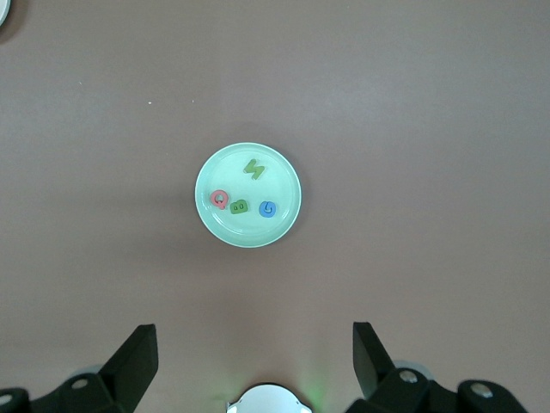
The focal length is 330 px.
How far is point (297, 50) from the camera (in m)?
0.59
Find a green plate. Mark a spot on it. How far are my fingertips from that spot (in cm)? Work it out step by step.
Where the fingertips would meet: pixel (254, 329), depth ≈ 16.4 cm
Green plate: pixel (247, 189), depth ≈ 63.9 cm
Ahead = object depth - fingertip depth = 63.9 - 16.4 = 47.5 cm
Right of the fingertips ≈ -4.6 cm
Down from the fingertips ≈ -9.5 cm
Distance = √(ahead² + right² + down²) = √(47.5² + (-4.6)² + (-9.5)²) = 48.7 cm
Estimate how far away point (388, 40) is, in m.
0.58
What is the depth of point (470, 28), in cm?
57.0
